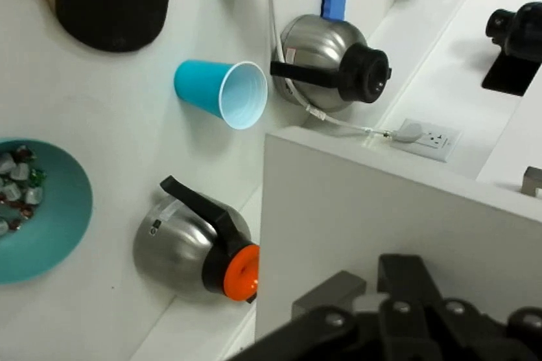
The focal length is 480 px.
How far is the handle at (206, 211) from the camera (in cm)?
70.1
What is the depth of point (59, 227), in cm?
60.2
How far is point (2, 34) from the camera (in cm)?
50.1
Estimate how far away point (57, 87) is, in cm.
56.6
